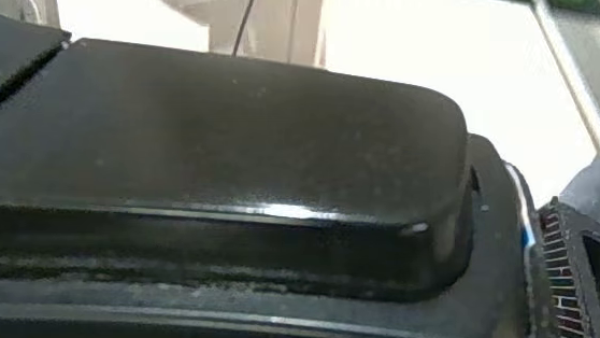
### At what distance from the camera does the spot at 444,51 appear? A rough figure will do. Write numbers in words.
Seven hundred twenty-nine millimetres.

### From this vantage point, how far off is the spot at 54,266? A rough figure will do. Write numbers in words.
Sixty-two millimetres.

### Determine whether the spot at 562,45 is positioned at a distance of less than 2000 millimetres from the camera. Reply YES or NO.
YES.

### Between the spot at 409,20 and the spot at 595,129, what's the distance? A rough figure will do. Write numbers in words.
Two hundred sixty-nine millimetres.

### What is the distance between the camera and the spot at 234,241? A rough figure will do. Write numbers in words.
Sixty-one millimetres.

